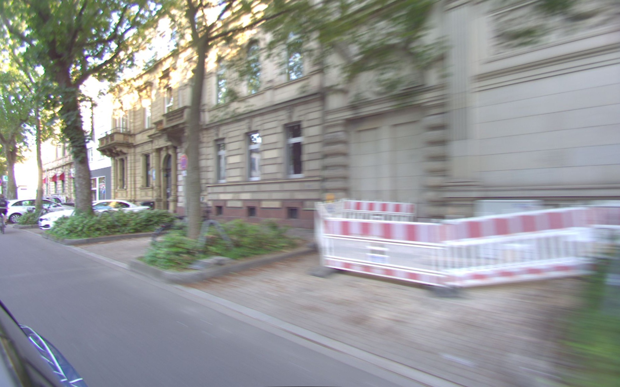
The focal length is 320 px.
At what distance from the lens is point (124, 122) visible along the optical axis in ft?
78.9

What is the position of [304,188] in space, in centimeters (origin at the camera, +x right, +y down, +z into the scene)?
(-5, -14, 1220)

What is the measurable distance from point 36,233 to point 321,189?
1262cm

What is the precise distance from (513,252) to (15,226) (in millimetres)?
21730

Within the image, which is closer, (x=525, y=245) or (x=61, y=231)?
(x=525, y=245)

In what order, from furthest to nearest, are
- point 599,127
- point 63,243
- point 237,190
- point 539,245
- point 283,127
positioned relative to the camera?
point 237,190 > point 283,127 > point 63,243 > point 599,127 > point 539,245

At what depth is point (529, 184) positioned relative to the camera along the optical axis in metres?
7.52

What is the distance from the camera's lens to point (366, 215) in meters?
10.4

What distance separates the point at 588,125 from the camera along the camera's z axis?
6821mm

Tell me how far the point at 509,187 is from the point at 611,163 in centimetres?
185

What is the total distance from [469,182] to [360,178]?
3623 mm

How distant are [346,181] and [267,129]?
446 centimetres

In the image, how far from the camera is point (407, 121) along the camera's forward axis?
9.77 metres

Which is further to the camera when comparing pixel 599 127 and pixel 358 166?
pixel 358 166

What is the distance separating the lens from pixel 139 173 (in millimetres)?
22369

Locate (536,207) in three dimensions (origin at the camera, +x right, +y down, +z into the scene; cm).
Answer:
(496, 31, 690)

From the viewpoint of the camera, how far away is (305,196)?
12.1 meters

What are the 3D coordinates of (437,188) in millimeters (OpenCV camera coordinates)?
(3639, -97, 8839)

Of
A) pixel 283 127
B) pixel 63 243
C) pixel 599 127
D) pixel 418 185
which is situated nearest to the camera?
pixel 599 127

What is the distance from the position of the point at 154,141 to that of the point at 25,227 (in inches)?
309

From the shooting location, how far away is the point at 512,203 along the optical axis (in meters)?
7.19

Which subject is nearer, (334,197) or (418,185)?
(418,185)

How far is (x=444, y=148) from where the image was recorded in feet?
28.6
